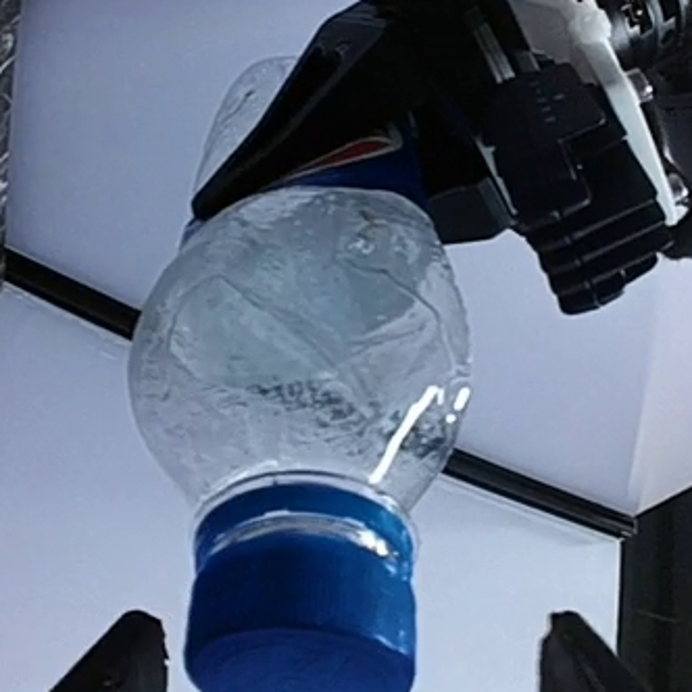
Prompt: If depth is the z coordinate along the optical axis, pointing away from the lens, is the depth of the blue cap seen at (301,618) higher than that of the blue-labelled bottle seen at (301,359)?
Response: no

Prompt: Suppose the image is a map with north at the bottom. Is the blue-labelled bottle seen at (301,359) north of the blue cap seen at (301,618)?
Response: no

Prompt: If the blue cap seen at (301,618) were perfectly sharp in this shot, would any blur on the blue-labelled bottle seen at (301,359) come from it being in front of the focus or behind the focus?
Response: behind the focus

